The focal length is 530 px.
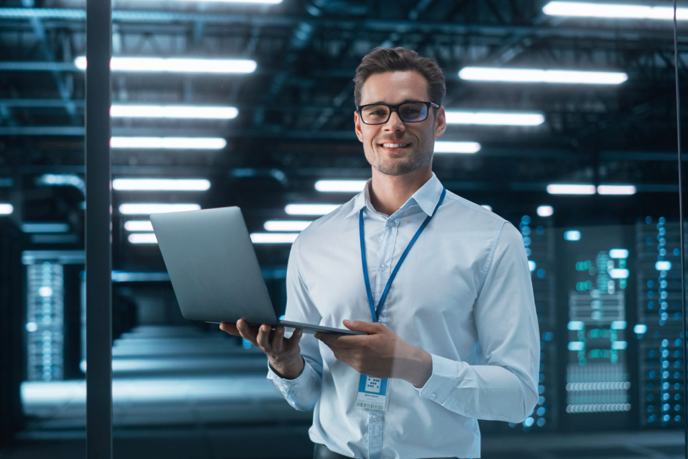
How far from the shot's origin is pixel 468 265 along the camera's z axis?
47.6 inches

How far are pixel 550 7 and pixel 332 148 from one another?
244 cm

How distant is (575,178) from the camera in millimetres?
6914

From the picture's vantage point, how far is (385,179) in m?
1.32

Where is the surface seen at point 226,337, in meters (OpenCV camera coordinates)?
(-0.98, 0.90, 4.45)

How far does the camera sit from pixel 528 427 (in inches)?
235

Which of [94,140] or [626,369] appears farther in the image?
[626,369]

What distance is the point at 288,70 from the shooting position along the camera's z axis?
17.2 feet

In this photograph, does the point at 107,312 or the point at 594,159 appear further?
the point at 594,159

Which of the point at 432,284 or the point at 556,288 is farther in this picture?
the point at 556,288

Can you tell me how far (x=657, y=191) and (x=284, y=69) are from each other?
4438mm

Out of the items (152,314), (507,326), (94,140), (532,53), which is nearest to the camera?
(507,326)

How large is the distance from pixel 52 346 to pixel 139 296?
3.79 meters

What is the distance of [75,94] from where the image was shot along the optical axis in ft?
23.4

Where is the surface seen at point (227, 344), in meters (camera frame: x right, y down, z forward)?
(-1.04, 1.03, 4.76)

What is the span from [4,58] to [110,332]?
6061mm

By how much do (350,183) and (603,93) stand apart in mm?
5175

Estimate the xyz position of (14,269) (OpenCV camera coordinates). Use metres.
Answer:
(-3.55, 0.44, 5.73)

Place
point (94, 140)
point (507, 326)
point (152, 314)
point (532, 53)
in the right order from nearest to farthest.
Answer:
1. point (507, 326)
2. point (94, 140)
3. point (152, 314)
4. point (532, 53)

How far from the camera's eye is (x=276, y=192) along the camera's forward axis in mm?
3801

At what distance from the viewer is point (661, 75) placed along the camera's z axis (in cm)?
575

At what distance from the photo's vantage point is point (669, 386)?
5617 millimetres

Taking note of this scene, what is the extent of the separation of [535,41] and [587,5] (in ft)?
4.35
